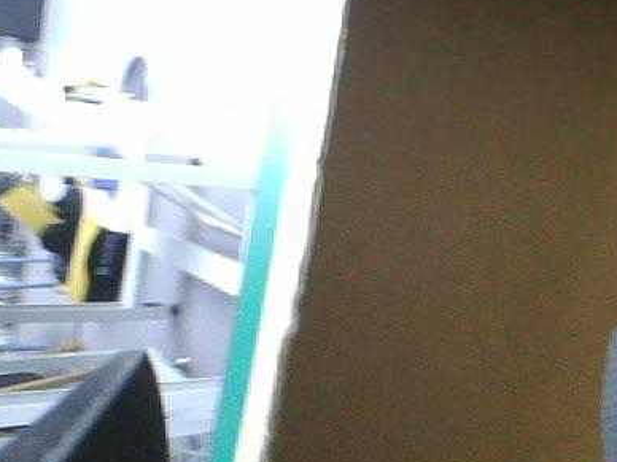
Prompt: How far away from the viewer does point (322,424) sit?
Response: 256mm.

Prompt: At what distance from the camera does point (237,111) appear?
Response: 2582mm.

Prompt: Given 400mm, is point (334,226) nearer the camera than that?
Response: Yes.

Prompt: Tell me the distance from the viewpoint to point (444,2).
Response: 242mm.

